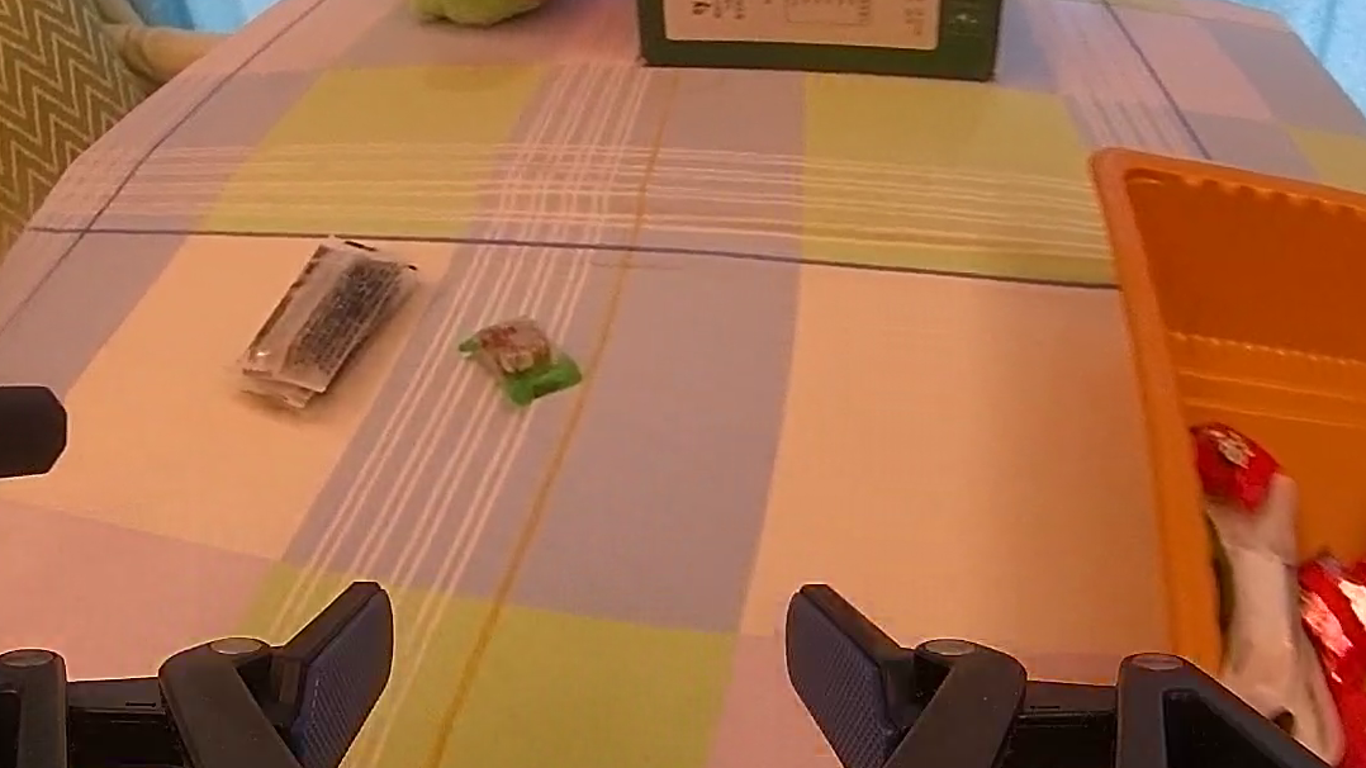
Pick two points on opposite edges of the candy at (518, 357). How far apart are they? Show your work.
True span ≈ 3.4 cm
Edges: (487, 327), (555, 393)
Span in pixels = √((555 - 487)² + (393 - 327)²) = 95 px
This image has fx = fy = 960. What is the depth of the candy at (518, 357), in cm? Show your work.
Depth = focal length × true span / span in pixels = 960 × 3.4 / 95 = 34.4 cm
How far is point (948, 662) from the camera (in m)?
0.091
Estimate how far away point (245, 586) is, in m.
0.289
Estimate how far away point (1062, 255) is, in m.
0.367
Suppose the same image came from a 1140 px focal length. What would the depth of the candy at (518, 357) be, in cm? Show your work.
Depth = focal length × true span / span in pixels = 1140 × 3.4 / 95 = 40.8 cm
